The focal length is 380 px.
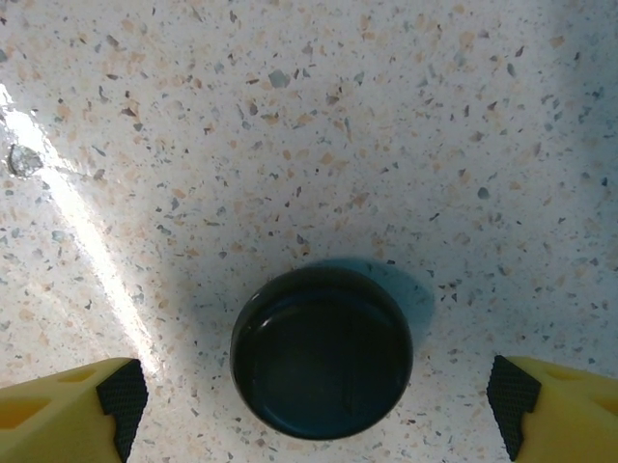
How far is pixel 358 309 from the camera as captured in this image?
9.5 centimetres

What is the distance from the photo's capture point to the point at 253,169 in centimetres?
10.1

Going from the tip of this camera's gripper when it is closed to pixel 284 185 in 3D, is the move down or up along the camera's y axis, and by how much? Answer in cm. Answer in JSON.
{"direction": "up", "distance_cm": 4.8}

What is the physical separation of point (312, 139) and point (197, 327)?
0.212 feet

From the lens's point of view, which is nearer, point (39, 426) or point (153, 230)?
point (39, 426)

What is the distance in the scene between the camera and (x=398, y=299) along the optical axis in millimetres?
112

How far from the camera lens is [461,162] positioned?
10.1 cm

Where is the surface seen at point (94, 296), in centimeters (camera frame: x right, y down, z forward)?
(-6.4, 1.8, 11.0)

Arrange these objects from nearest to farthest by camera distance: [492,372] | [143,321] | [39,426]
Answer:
[39,426] → [492,372] → [143,321]

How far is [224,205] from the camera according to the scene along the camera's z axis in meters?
0.104

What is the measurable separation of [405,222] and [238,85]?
5.7 centimetres

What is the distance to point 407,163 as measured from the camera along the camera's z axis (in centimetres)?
10.1

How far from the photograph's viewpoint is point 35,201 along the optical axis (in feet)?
0.337

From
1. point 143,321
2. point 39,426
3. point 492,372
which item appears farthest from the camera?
point 143,321

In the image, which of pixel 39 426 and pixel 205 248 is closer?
pixel 39 426

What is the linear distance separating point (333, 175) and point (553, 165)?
2.37 inches

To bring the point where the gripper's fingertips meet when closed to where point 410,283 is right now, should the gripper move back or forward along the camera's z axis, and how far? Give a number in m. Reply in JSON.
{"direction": "forward", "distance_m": 0.018}

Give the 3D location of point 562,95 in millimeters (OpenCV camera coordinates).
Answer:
(65, -36, 97)

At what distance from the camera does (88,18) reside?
0.091m

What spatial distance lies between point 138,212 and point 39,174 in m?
0.028

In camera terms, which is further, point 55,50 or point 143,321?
point 143,321

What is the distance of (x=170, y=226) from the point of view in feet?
0.345

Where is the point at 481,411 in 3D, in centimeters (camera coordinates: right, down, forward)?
(5.6, 5.8, 12.3)

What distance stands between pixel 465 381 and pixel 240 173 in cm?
9.5

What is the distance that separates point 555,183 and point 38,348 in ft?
0.523

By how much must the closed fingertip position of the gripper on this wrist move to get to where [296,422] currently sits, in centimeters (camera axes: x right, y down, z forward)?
(-0.5, 1.5, 0.8)

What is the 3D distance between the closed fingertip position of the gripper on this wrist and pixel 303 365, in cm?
0.5
